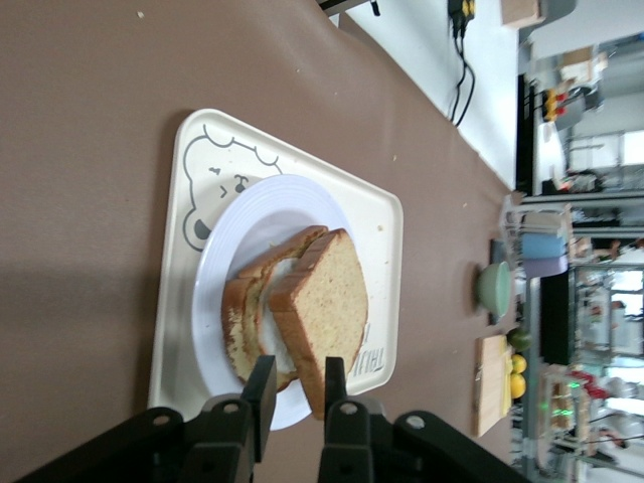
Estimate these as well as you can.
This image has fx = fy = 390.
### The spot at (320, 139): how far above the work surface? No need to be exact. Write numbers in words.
zero centimetres

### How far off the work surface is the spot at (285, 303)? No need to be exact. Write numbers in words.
nine centimetres

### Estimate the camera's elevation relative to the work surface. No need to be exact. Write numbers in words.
twenty-six centimetres

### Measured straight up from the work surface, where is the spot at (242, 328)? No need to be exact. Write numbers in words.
five centimetres

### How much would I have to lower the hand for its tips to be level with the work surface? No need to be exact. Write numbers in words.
sixteen centimetres

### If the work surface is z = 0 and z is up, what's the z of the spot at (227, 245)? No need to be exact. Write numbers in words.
three centimetres

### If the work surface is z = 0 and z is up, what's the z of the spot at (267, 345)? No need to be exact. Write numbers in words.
six centimetres

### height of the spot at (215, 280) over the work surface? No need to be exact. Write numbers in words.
four centimetres

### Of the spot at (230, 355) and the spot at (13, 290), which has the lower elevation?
the spot at (13, 290)

